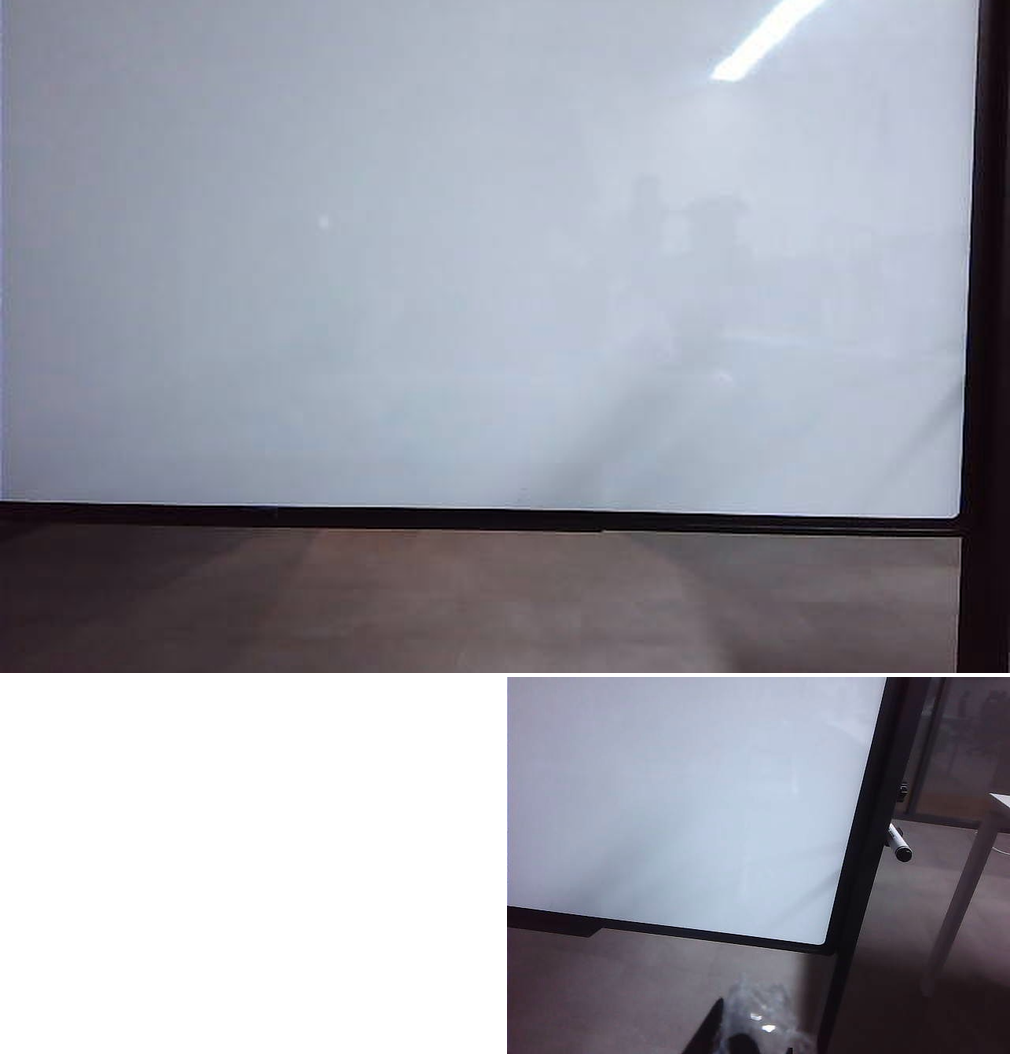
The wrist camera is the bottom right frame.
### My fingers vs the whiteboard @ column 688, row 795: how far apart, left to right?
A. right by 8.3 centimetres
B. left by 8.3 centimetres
B

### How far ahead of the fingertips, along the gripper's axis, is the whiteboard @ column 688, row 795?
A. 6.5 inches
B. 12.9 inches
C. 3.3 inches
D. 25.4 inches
B

